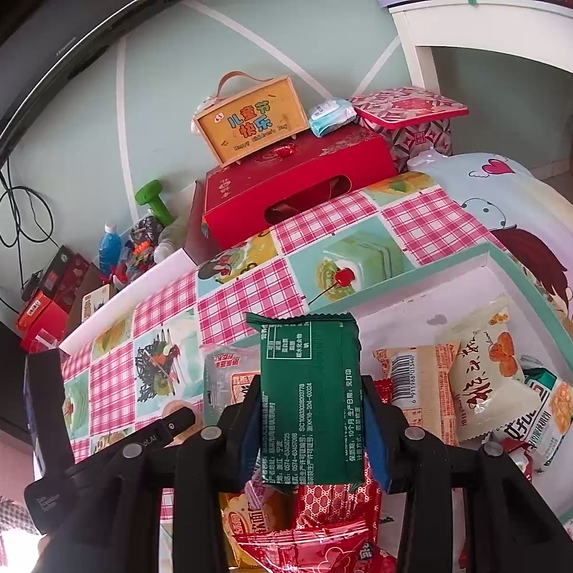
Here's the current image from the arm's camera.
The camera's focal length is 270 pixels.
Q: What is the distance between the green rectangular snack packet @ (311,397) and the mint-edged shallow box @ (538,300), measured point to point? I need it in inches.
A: 7.7 in
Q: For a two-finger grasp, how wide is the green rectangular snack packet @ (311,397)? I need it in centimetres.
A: 3.9 cm
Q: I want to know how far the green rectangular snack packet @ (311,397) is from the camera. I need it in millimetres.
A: 100 mm
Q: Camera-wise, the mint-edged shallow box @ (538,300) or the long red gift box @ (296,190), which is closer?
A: The mint-edged shallow box
